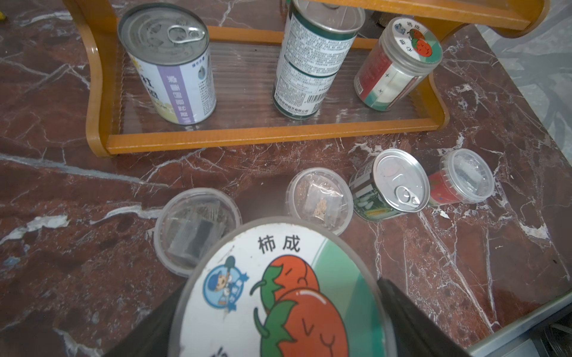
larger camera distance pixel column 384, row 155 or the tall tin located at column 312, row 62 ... pixel column 384, row 155
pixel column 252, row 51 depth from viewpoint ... 0.327 metres
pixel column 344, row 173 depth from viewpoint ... 0.295 metres
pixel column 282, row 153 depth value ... 0.282 metres
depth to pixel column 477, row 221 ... 0.321 metres
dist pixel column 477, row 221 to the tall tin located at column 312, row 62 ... 0.352 metres
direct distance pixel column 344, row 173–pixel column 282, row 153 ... 0.095 metres
